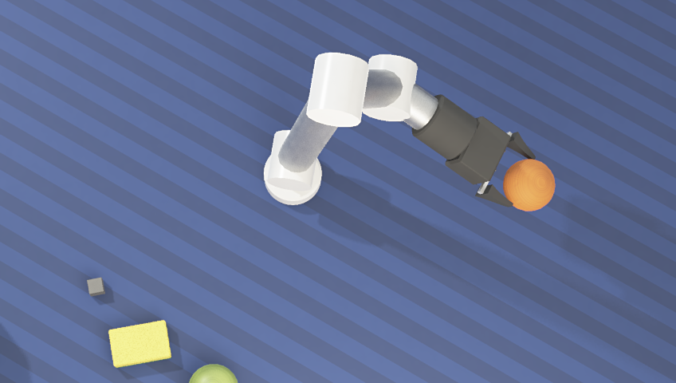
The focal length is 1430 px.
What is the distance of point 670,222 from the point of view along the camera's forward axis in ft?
7.76

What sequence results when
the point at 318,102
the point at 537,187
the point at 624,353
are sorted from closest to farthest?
1. the point at 318,102
2. the point at 537,187
3. the point at 624,353

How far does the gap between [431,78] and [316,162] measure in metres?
0.25

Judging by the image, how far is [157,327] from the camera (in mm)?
2262

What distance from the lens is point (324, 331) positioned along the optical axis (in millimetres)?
2298

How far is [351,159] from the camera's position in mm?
2371

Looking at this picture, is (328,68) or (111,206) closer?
(328,68)

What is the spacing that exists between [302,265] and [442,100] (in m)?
0.40

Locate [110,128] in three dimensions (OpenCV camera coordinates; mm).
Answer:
(-378, -105, 2369)

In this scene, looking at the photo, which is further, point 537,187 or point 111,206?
point 111,206

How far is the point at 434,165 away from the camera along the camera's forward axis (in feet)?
7.79

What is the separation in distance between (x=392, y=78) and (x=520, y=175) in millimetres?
262

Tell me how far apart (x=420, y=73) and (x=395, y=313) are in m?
0.41

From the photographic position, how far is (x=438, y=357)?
7.530 ft

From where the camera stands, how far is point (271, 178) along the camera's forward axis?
2229 mm

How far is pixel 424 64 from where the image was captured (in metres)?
2.42

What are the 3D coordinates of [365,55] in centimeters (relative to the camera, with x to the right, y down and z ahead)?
(4.7, -23.0, 241.7)
